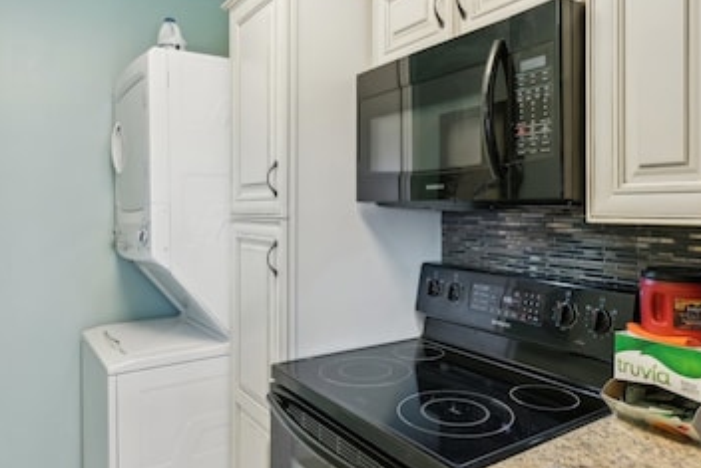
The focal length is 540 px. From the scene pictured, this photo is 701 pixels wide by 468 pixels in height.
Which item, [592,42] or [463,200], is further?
[463,200]

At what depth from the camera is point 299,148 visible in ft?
5.38

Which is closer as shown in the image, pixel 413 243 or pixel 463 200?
pixel 463 200

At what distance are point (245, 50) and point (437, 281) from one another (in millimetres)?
1047

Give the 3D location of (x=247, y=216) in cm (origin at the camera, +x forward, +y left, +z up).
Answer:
(191, 35, 7)

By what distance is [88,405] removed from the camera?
7.55 feet

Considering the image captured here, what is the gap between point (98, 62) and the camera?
8.30 ft

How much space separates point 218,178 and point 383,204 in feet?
2.63

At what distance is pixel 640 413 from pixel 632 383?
7 centimetres

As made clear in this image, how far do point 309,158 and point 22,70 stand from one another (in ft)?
5.11

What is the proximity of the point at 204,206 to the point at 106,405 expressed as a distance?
2.51ft

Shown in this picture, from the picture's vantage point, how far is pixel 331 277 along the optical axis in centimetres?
171

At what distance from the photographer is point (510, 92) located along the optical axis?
3.80 ft

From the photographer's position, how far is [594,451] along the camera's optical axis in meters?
1.02

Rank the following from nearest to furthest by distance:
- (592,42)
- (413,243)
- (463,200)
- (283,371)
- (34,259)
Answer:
(592,42)
(463,200)
(283,371)
(413,243)
(34,259)

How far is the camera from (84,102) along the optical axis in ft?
8.23

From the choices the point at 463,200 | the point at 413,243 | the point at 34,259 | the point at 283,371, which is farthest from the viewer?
the point at 34,259

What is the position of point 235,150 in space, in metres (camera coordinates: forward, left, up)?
(2.00, 0.41, 0.31)

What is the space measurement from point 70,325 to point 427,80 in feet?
6.59

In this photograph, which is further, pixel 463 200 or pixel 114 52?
pixel 114 52

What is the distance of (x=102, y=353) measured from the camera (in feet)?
6.79

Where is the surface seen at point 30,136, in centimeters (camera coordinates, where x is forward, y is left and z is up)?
(241, 139, 43)

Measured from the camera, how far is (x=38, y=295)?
246 cm
